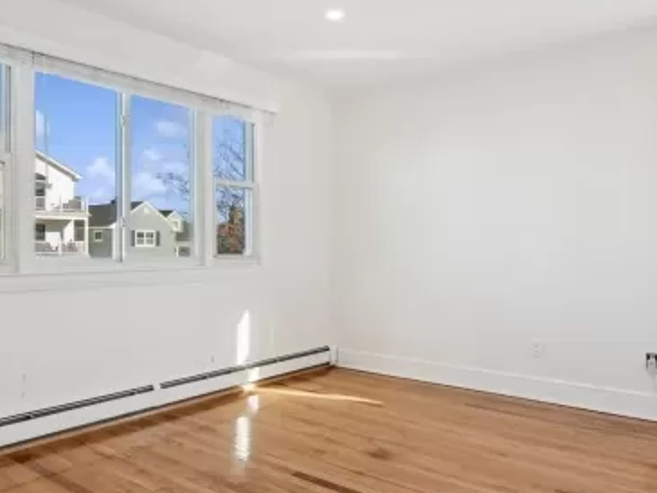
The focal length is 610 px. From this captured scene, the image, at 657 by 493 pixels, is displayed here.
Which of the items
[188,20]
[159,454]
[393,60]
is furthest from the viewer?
[393,60]

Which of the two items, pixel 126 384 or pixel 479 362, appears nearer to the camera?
pixel 126 384

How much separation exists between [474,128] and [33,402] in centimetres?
369

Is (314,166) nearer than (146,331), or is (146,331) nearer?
(146,331)

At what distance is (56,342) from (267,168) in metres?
2.26

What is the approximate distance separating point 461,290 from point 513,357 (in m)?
0.62

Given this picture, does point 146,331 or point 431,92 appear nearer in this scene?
point 146,331

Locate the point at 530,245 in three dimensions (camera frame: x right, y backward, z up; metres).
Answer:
(1.44, -4.66, 0.01)

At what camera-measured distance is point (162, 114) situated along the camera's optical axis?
4171 mm

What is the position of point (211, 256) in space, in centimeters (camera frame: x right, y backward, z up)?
(-88, -445, -7)

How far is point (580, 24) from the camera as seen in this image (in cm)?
406

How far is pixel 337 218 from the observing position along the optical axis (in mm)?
5690

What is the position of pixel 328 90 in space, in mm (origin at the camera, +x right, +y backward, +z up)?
(-23, -5599, 1425)

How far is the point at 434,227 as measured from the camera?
5121 mm

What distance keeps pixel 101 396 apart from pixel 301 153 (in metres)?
2.70

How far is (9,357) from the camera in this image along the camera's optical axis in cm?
314

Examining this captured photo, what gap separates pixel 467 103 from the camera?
16.2ft

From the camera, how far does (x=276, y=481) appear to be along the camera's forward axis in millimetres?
2880

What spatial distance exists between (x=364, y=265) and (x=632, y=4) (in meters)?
2.75

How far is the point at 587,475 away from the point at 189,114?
331 centimetres

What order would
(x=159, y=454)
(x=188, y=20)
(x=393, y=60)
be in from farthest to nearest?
(x=393, y=60) → (x=188, y=20) → (x=159, y=454)

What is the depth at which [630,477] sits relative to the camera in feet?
10.3

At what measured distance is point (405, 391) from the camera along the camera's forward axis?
478 cm
